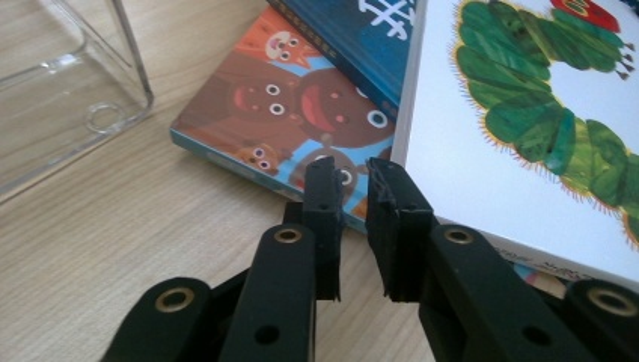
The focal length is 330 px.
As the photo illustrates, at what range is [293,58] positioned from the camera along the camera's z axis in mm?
146

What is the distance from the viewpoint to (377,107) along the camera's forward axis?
144 mm

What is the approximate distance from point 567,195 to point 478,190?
3.9 cm

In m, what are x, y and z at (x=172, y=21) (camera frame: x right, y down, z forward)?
(-0.076, -0.082, 0.167)

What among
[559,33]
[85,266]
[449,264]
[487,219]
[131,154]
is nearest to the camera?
[449,264]

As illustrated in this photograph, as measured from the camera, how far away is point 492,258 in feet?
0.209

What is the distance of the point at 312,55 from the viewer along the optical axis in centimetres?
14.9

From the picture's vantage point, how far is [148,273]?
11.7 cm

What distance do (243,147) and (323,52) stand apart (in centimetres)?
6.1

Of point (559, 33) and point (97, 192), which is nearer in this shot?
point (97, 192)

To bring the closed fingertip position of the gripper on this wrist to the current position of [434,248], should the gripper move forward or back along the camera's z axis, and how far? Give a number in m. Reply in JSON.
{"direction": "back", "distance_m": 0.042}

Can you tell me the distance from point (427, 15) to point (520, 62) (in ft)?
0.152

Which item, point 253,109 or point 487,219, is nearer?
point 487,219

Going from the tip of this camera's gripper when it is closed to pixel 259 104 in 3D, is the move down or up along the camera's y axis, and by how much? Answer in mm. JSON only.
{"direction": "up", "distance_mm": 33}

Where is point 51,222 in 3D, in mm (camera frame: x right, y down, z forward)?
(-97, 15, 117)

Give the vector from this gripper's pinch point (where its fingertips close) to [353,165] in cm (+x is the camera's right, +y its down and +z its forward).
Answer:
(0.3, -0.8, 1.7)

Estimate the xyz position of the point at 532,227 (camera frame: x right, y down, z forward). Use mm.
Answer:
(62, 13, 95)

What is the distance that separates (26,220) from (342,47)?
0.456 feet

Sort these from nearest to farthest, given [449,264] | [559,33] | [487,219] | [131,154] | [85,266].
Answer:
[449,264]
[487,219]
[85,266]
[131,154]
[559,33]

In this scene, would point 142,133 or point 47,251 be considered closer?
point 47,251

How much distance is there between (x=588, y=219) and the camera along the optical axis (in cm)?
11.2

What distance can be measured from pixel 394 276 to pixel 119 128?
12.5cm

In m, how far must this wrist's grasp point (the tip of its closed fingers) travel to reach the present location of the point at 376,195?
0.020

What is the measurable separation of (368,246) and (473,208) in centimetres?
5.3

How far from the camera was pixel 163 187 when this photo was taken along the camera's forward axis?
5.15 inches

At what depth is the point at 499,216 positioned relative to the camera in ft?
0.310

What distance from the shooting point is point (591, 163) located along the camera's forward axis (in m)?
0.120
